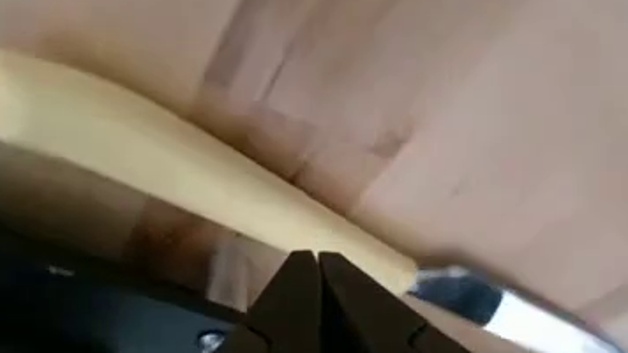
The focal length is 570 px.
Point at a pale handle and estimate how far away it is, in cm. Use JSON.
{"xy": [46, 108], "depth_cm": 11.2}
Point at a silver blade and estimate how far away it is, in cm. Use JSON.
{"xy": [450, 286], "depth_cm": 15.2}
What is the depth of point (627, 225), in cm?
13.8
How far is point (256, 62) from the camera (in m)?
0.113
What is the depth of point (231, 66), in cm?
11.4
